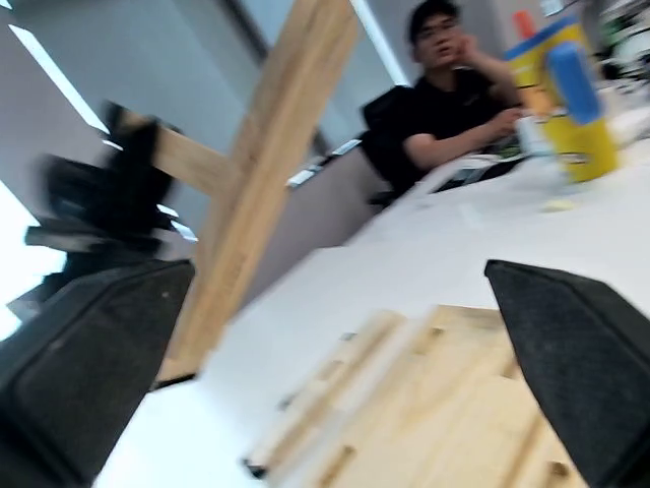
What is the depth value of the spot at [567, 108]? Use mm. 403
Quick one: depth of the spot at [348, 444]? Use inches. 9.7
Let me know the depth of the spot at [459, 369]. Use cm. 24.6
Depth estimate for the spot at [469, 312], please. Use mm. 297
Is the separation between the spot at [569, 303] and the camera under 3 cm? nope
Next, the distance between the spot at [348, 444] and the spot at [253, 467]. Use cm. 13.1
